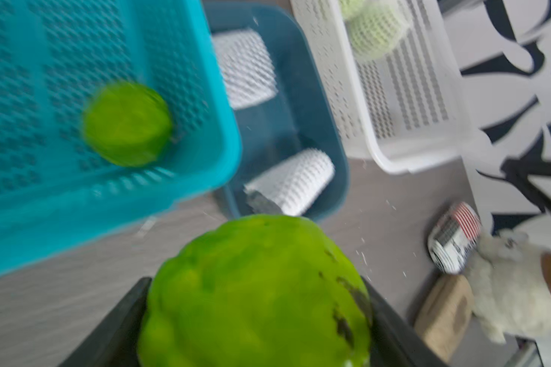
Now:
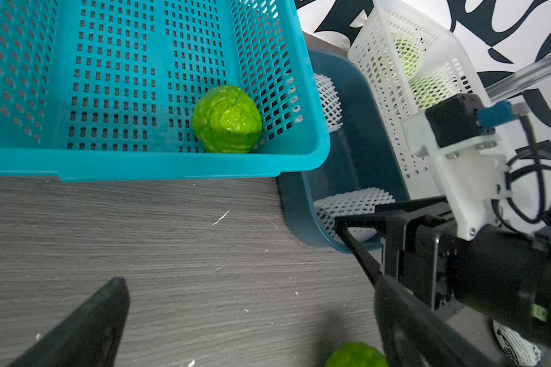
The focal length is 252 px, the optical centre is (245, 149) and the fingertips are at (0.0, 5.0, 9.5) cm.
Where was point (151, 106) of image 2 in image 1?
[31, 120]
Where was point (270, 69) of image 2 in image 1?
[173, 50]
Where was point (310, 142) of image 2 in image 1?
[216, 150]
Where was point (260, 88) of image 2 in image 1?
[166, 71]
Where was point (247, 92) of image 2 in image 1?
[154, 75]
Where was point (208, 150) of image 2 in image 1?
[111, 164]
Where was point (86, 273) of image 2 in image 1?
out of view
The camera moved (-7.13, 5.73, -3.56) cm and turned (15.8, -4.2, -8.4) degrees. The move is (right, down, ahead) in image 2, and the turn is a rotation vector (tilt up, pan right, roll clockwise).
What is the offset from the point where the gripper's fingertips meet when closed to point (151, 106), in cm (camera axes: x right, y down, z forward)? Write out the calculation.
Same point in image 1: (31, 120)
Lens distortion: small
With the camera's turn undone = (31, 120) rotated by (-15.8, 4.2, 8.4) degrees = (64, 162)
Disparity in x = 64 - 151 = -87 px
Pixels from centre = 64 - 245 = -181 px
Depth = (focal length * move right - pixels from centre * move ahead) / disparity = (252 * (-7.13) - (-181) * (-3.56)) / (-87) = (-1796.76 - 644.36) / (-87) = -2441.12 / (-87) = 28.1 cm
Right of the camera ≈ -10.5 cm
Down from the camera ≈ -4.5 cm
From the fingertips = (right, down, depth) - fingertips = (-10.5, -4.5, 28.1) - (0.0, 5.0, 9.5) = (-10.5, -9.5, 18.6) cm
If I closed now, would that point be between the fingertips? no
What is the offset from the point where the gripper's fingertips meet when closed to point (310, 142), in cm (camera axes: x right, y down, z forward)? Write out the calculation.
Same point in image 1: (216, 150)
Lens distortion: small
With the camera's turn undone = (216, 150) rotated by (-15.8, 4.2, 8.4) degrees = (229, 218)
Disparity in x = 229 - 310 = -81 px
Pixels from centre = 229 - 245 = -16 px
Depth = (focal length * move right - pixels from centre * move ahead) / disparity = (252 * (-7.13) - (-16) * (-3.56)) / (-81) = (-1796.76 - 56.96) / (-81) = -1853.72 / (-81) = 22.9 cm
Right of the camera = (x - centre x) * depth / focal length = (310 - 245) * 22.9 / 252 = 5.9 cm
Down from the camera = (y - centre y) * depth / focal length = (142 - 149) * 22.9 / 252 = -0.6 cm
From the fingertips = (right, down, depth) - fingertips = (5.9, -0.6, 22.9) - (0.0, 5.0, 9.5) = (5.9, -5.6, 13.4) cm
If I closed now, would that point be between the fingertips? no
